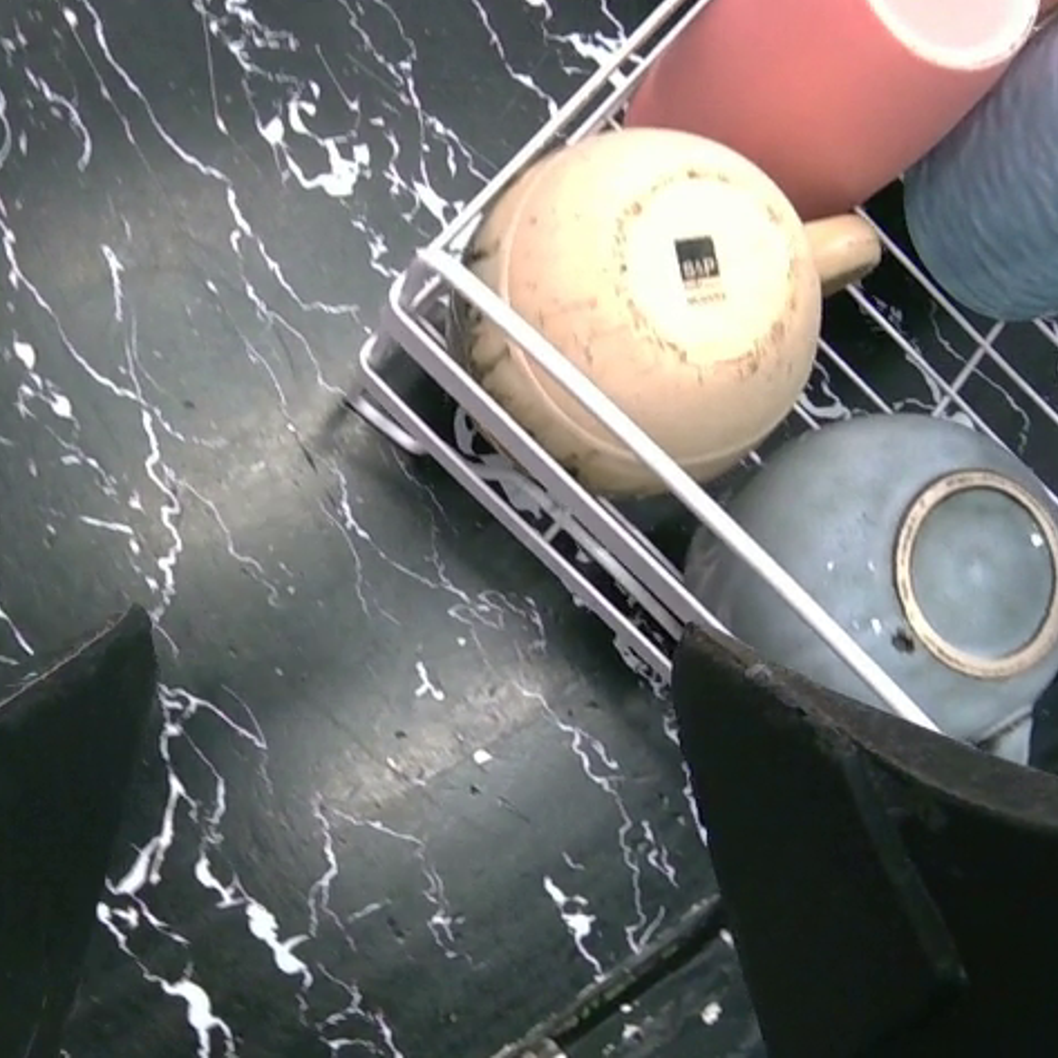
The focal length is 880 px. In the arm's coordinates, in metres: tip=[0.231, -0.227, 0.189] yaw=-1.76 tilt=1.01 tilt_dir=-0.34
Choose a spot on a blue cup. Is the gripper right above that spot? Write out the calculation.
Blue cup: at (1030, 206)
Spot straight below the gripper: (307, 635)
Offset right in the picture ~ 0.221 m
Offset up in the picture ~ 0.138 m
Picture right, in the arm's axes = (cos(yaw), sin(yaw)) = (cos(-1.76), sin(-1.76)) = (-0.188, -0.982)
Picture up, in the arm's axes = (-sin(yaw), cos(yaw)) = (0.982, -0.188)
Move = offset right * picture right + offset up * picture up = 0.221 * (-0.188, -0.982) + 0.138 * (0.982, -0.188) = (0.094, -0.243) m
Goal = tip + move = (0.231, -0.227) + (0.094, -0.243) = (0.325, -0.470) m
Distance to move = sqrt(0.094**2 + (-0.243)**2) = 0.261 m
Lined up (within 0.02 m)? 0.261 >= 0.02, so no
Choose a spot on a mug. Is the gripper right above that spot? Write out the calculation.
Mug: at (830, 83)
Spot straight below the gripper: (307, 635)
Offset right in the picture ~ 0.120 m
Offset up in the picture ~ 0.144 m
Picture right, in the arm's axes = (cos(yaw), sin(yaw)) = (cos(-1.76), sin(-1.76)) = (-0.188, -0.982)
Picture up, in the arm's axes = (-sin(yaw), cos(yaw)) = (0.982, -0.188)
Move = offset right * picture right + offset up * picture up = 0.120 * (-0.188, -0.982) + 0.144 * (0.982, -0.188) = (0.119, -0.145) m
Goal = tip + move = (0.231, -0.227) + (0.119, -0.145) = (0.350, -0.372) m
Distance to move = sqrt(0.119**2 + (-0.145)**2) = 0.188 m
Lined up (within 0.02 m)? 0.188 >= 0.02, so no
